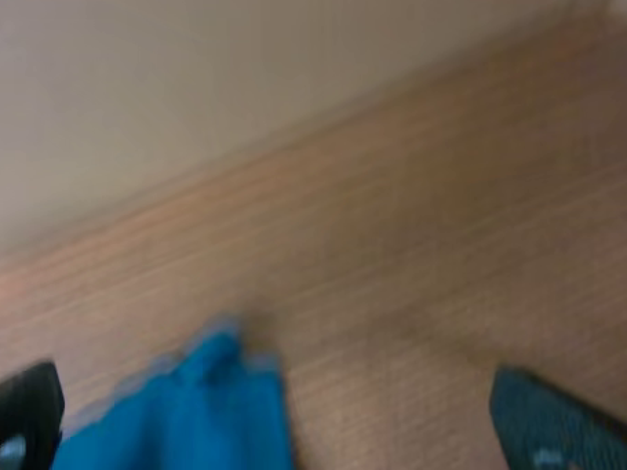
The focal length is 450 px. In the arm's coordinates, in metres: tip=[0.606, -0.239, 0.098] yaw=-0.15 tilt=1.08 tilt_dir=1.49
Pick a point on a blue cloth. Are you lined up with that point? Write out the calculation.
Blue cloth: at (203, 419)
Spot straight below the gripper: (319, 463)
Error right in the image ≈ -0.048 m
Error up in the image ≈ 0.017 m
Image right, in the arm's axes = (cos(yaw), sin(yaw)) = (cos(-0.15), sin(-0.15)) = (0.989, -0.149)
Image up, in the arm's axes = (-sin(yaw), cos(yaw)) = (0.149, 0.989)
Move = error right × image right + error up × image up = -0.048 × (0.989, -0.149) + 0.017 × (0.149, 0.989) = (-0.045, 0.024) m
Goal = tip + move = (0.606, -0.239) + (-0.045, 0.024) = (0.561, -0.215) m
Distance to move = √((-0.045)² + 0.024²) = 0.051 m
Lined up (within 0.02 m)? 0.051 ≥ 0.02, so no
